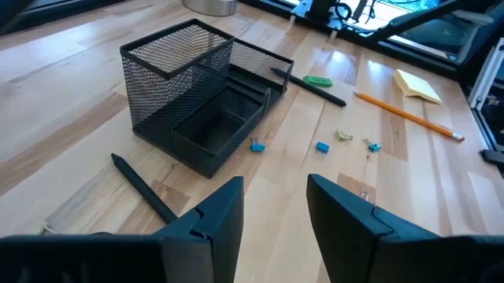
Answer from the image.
Input: To crop this photo so the black pen seen at (x=154, y=201) is cut out but the green eraser seen at (x=320, y=82) stays in, which side should be trimmed: right or left?
Output: Left.
Input: Would it be correct to say the orange pencil seen at (x=439, y=129) sits farther from the lens than the black pen seen at (x=154, y=201)?
Output: Yes.
Input: Packing a shelf left to right in the order shown in the photo, does the black pen seen at (x=154, y=201) go in before or after the green eraser seen at (x=320, y=82)?
Output: Before.
Input: Would telling the robot to swing its gripper rightward in the camera frame send it away from it or toward it, with respect to the orange pencil seen at (x=439, y=129)?
Output: Toward it.
Input: Suppose the orange pencil seen at (x=439, y=129) moved straight down the image without any sideways drift. Would it end up in the left half of the frame?
Output: No.
Input: Dragging both straight at the camera, does the green eraser seen at (x=320, y=82) reach it after the black pen seen at (x=154, y=201)?
Output: Yes.
